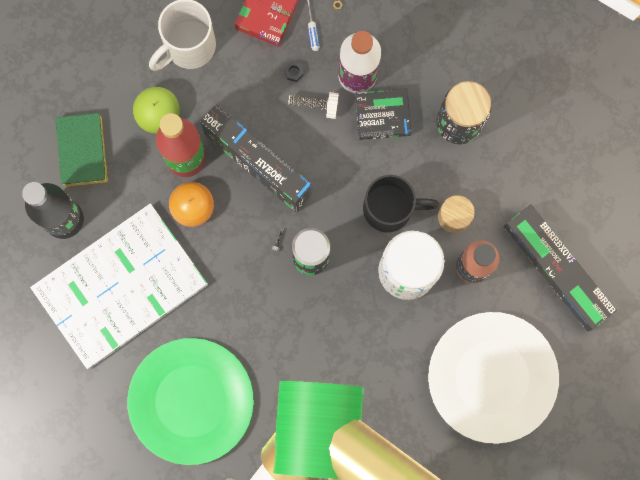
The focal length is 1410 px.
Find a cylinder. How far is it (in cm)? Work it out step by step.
Pixel: (456, 214)
Endpoints: (448, 230), (464, 197)
Apparent size = sqrt((464 - 448)**2 + (230 - 197)**2) = 37 px
Physical size ~ 5.4 cm
Distance = focal length * physical size / apparent size = 1410 * 5.4 / 37 = 205.8 cm
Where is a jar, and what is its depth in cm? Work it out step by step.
Pixel: (411, 265)
Endpoints: (385, 248), (435, 281)
Apparent size = sqrt((435 - 385)**2 + (281 - 248)**2) = 60 px
Physical size ~ 8.3 cm
Distance = focal length * physical size / apparent size = 1410 * 8.3 / 60 = 195.1 cm
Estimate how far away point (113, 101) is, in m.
2.116
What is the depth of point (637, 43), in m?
2.135
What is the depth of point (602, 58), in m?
2.132
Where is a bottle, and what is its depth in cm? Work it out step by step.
Pixel: (52, 209)
Endpoints: (37, 223), (66, 194)
Apparent size = sqrt((66 - 37)**2 + (223 - 194)**2) = 41 px
Physical size ~ 5.8 cm
Distance = focal length * physical size / apparent size = 1410 * 5.8 / 41 = 199.5 cm
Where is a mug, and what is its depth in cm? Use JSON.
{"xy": [184, 34], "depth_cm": 212.7}
